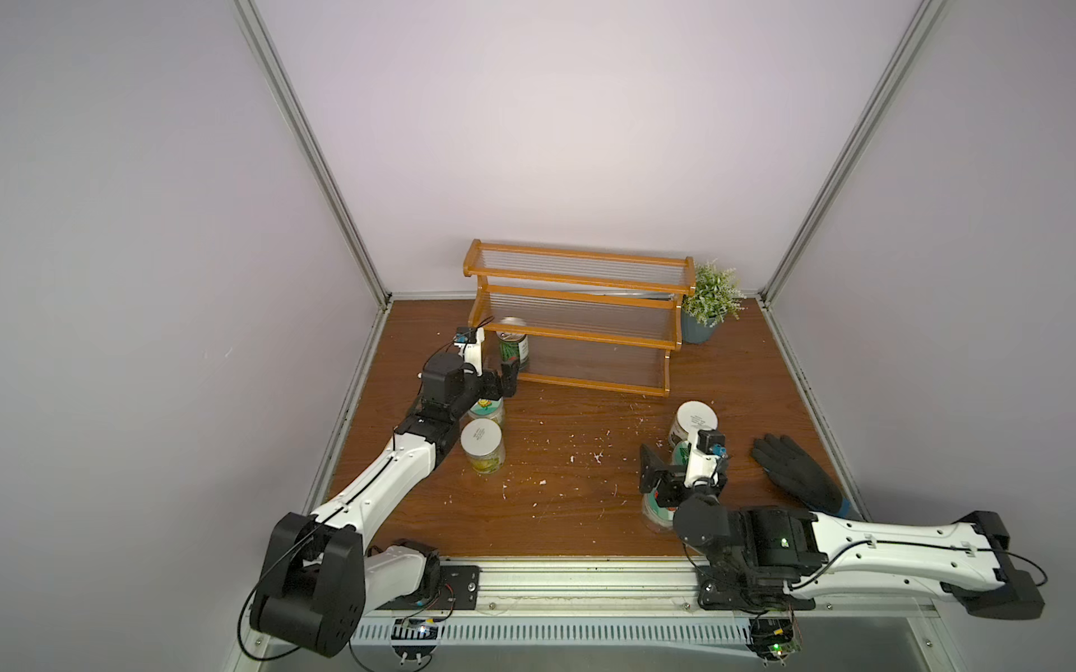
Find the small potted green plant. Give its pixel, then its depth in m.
(717, 298), 0.981 m
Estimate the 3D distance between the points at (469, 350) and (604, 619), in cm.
53.6
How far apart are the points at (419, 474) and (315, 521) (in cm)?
15.3
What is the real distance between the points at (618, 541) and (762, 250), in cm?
86.2
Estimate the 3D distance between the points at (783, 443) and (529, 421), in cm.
57.7
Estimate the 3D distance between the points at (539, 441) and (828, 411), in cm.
73.0
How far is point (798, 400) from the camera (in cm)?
105.1
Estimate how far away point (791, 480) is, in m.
0.864
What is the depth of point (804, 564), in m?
0.485
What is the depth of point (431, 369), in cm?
64.1
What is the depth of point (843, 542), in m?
0.488
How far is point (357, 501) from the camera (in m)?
0.473
